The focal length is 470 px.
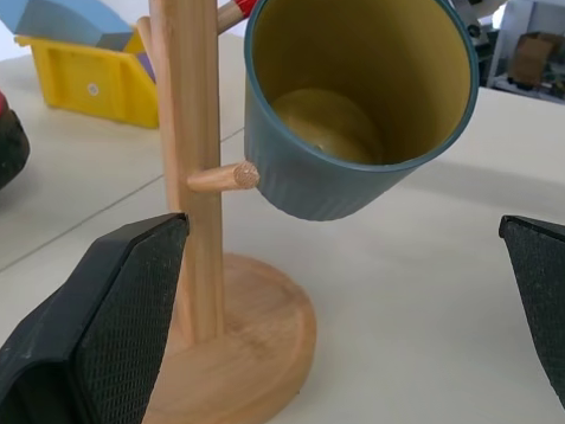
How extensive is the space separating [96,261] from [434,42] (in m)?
0.15

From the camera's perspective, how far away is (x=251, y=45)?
148 mm

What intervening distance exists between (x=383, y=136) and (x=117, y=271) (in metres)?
0.18

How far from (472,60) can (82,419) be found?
152 millimetres

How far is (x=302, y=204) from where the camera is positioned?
0.20m

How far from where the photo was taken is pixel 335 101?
0.23 meters

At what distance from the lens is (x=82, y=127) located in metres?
0.50

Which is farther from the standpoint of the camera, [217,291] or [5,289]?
[5,289]

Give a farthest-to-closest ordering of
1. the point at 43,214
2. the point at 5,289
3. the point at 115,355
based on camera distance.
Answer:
the point at 43,214
the point at 5,289
the point at 115,355

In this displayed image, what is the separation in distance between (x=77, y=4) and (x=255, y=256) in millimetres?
356

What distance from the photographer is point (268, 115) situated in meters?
0.14

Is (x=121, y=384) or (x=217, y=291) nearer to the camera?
(x=121, y=384)

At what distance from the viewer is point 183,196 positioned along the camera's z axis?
0.20 metres

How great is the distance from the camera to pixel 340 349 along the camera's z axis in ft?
0.88

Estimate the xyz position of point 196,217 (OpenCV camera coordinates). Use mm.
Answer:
(-38, 2, 212)

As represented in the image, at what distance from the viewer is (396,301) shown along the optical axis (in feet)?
0.99

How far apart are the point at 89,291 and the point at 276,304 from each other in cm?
22.0

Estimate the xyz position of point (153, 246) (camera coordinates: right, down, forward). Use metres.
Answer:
(-0.023, 0.006, 0.085)

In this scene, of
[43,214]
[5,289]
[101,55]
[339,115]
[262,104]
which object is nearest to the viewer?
[262,104]

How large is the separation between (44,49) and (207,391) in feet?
1.36

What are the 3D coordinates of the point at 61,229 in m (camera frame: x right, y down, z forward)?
(-0.164, 0.012, 0.356)

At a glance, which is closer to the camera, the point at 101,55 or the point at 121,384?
the point at 121,384

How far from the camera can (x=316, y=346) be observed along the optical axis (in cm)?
27.1
